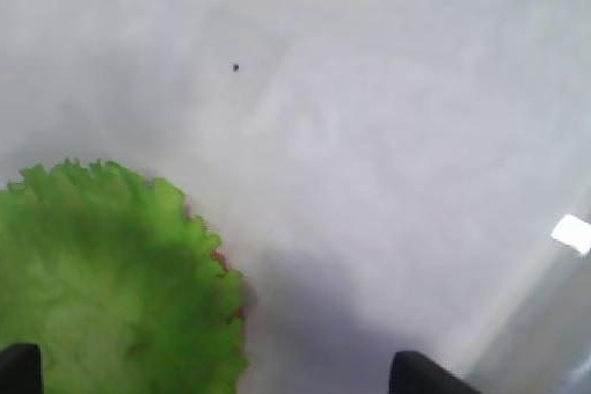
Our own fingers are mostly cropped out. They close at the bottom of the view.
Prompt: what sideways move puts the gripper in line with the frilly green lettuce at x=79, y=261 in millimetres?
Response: 45 mm left

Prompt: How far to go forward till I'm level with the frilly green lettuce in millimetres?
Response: approximately 64 mm

